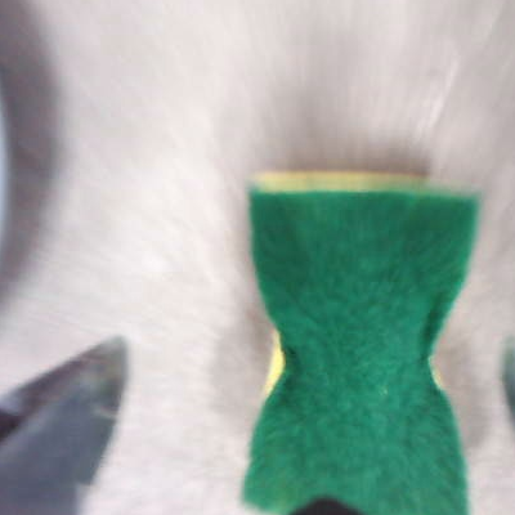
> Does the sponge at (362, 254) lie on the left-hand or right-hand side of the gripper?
right
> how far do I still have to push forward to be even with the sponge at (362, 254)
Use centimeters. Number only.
3.5
